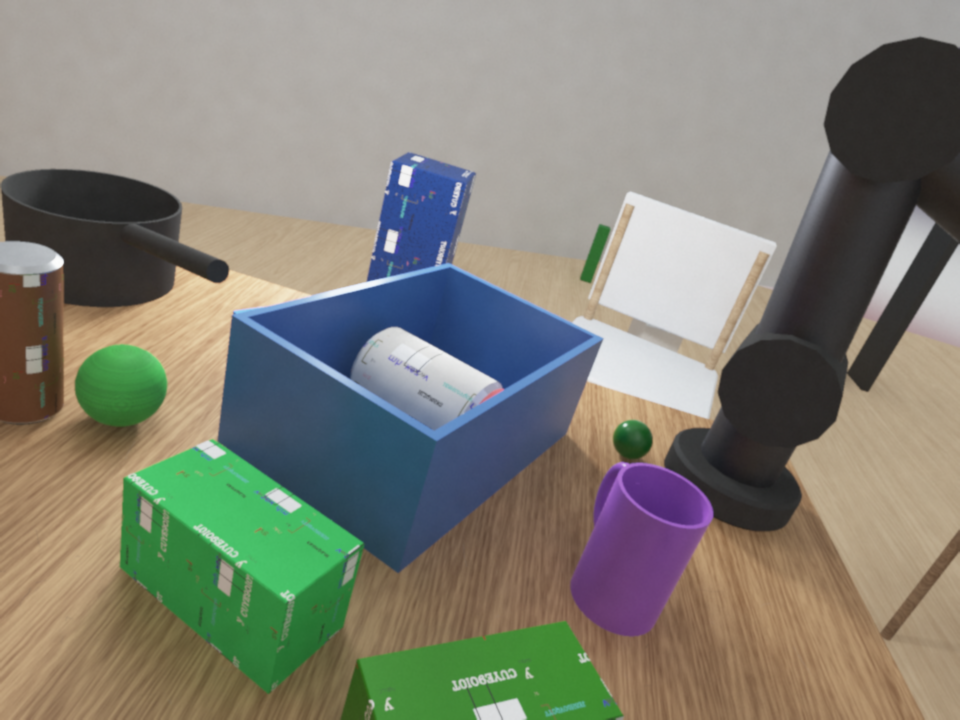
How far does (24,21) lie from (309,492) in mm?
3185

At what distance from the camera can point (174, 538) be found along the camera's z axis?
1.267 ft

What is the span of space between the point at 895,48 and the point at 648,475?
37.3 centimetres

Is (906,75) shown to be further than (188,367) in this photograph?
No

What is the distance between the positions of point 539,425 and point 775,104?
14.552ft

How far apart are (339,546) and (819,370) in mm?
442

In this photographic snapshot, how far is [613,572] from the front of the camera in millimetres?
478

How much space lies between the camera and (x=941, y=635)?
1880mm

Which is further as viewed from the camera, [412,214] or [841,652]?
[412,214]

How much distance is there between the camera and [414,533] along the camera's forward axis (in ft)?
1.573

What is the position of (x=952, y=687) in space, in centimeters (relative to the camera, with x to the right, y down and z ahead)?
(120.8, 83.8, 170.3)

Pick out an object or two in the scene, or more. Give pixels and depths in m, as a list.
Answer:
- box [238,559]: 0.365 m
- ball [121,385]: 0.512 m

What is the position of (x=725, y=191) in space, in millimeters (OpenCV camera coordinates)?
(1657, -1138, 4496)

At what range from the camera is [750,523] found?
654mm

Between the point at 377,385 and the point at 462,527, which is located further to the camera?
the point at 377,385

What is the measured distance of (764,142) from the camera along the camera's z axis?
14.453 feet

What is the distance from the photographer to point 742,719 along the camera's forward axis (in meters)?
0.456

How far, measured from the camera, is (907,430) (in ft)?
10.562
